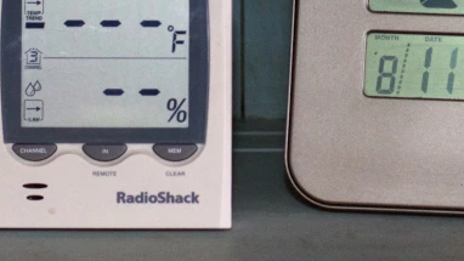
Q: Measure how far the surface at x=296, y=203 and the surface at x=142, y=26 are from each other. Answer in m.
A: About 0.102 m
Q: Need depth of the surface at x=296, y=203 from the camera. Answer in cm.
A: About 72.0 cm
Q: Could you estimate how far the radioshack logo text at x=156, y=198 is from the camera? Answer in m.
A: About 0.689 m
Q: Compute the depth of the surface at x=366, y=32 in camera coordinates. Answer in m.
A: About 0.711 m
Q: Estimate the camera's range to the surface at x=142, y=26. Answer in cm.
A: About 68.6 cm
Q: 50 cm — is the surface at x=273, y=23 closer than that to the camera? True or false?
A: False
